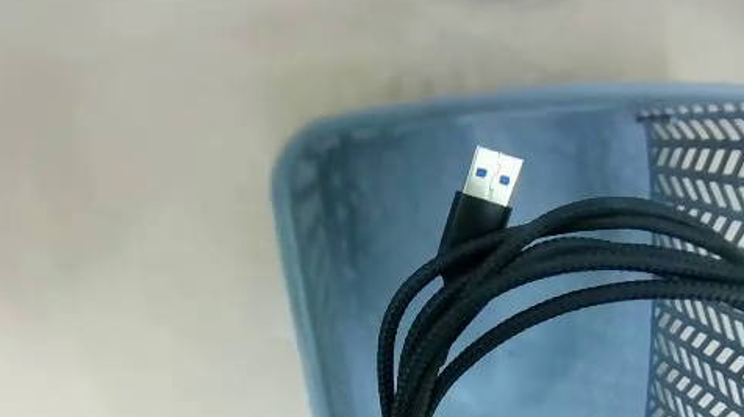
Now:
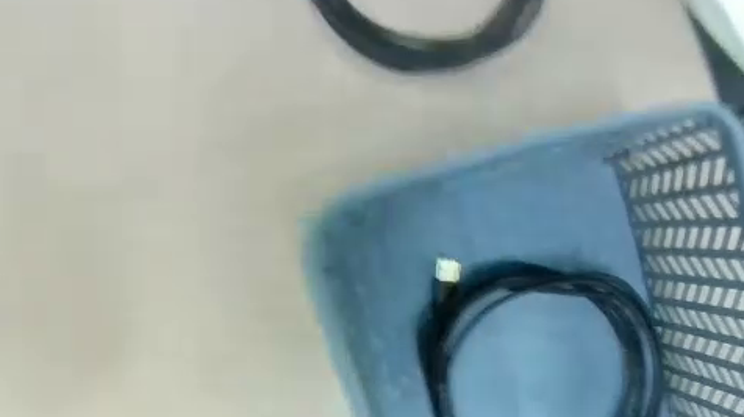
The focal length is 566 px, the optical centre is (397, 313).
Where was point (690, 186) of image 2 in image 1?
[728, 172]
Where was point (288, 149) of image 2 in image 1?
[288, 46]
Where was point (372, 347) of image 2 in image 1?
[348, 278]
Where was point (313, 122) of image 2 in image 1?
[321, 20]
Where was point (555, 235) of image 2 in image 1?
[568, 189]
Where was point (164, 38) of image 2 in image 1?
out of view
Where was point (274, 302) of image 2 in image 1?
[247, 213]
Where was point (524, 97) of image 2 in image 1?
[562, 34]
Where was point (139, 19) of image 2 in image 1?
out of view
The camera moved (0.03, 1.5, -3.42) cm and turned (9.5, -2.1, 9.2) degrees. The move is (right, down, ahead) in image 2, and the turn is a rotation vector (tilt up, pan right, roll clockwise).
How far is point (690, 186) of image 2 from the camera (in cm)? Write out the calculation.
Match in image 1: (728, 172)
Lens distortion: too large to triangulate
Estimated depth ≈ 28.6 cm
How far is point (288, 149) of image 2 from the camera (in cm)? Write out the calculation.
Match in image 1: (288, 46)
Lens distortion: too large to triangulate
Estimated depth ≈ 32.9 cm
